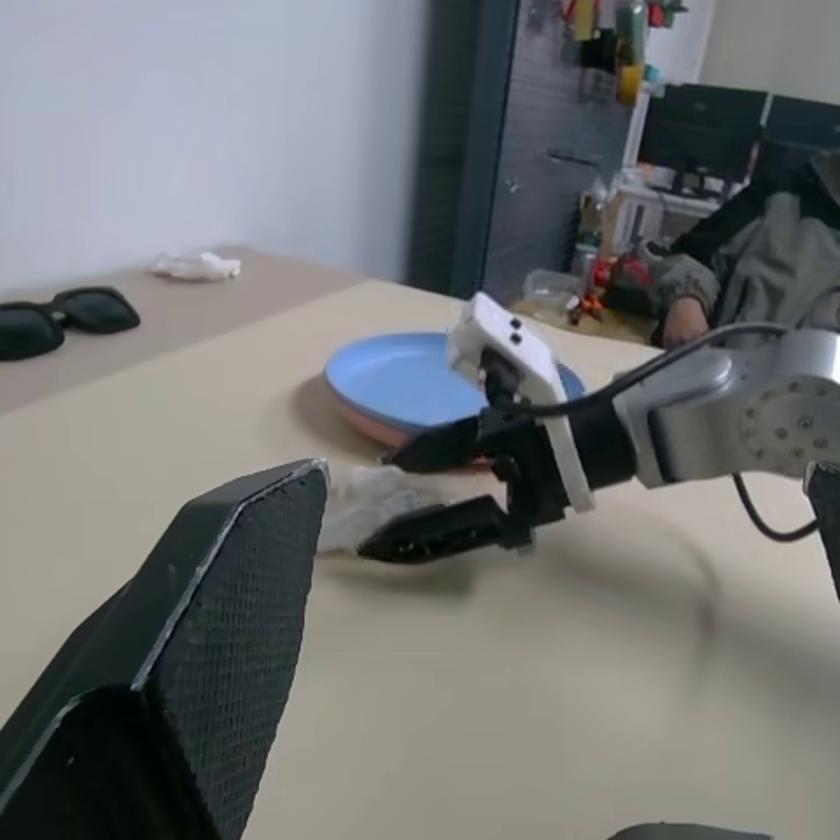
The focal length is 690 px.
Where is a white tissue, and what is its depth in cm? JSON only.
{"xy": [207, 266], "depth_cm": 70.6}
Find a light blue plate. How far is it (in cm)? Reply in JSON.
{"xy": [373, 375], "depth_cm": 53.0}
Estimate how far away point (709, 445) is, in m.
0.317
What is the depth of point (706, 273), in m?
1.283
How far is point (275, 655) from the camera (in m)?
0.081
